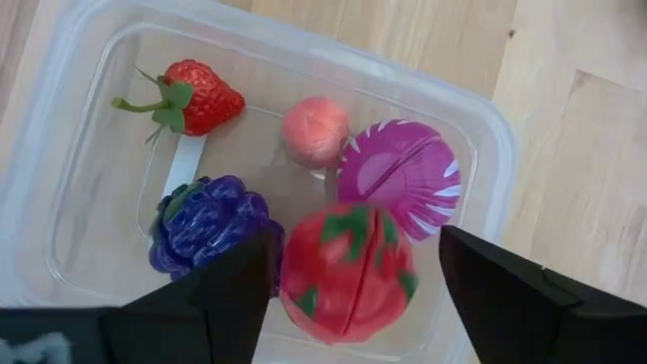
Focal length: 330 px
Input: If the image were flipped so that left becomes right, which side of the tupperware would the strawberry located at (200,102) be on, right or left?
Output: Left.
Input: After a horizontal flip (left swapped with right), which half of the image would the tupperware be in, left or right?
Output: Right.
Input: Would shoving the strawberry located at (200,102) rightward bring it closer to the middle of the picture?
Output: Yes.
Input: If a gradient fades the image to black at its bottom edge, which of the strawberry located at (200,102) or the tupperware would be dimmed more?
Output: The tupperware.
